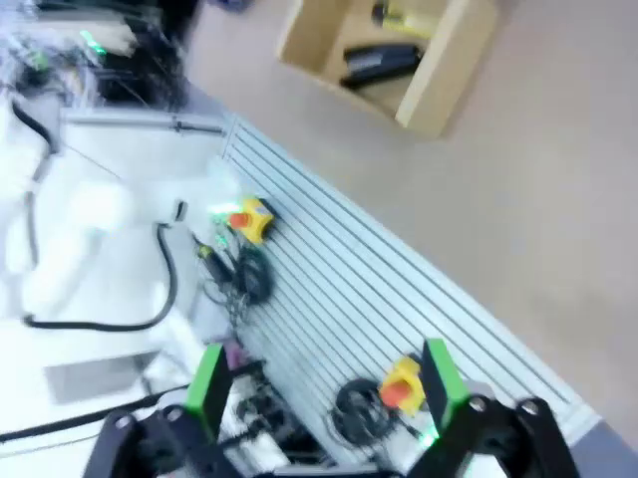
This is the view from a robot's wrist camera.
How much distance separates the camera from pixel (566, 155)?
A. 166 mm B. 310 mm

B

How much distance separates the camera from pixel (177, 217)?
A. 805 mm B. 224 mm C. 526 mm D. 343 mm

A

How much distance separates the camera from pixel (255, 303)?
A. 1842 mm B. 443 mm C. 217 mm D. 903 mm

D

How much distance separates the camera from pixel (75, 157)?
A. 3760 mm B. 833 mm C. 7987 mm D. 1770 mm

B

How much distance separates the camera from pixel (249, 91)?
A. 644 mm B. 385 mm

A

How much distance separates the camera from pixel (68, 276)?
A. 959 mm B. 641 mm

B

